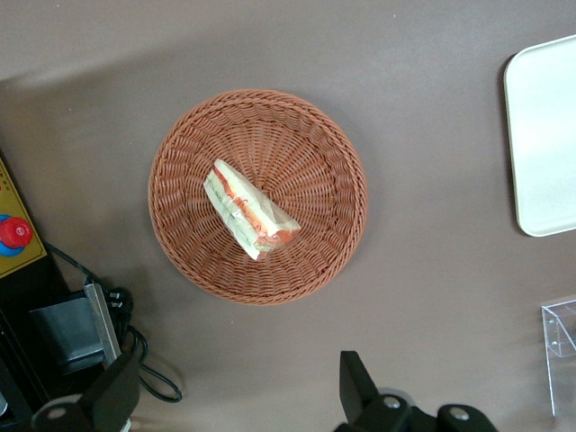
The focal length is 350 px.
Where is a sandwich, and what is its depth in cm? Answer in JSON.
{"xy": [249, 209], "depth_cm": 41.7}
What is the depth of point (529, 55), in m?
0.457
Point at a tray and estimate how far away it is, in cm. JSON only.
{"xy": [544, 136], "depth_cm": 48.3}
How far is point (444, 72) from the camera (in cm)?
46.7
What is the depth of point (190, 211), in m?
0.510
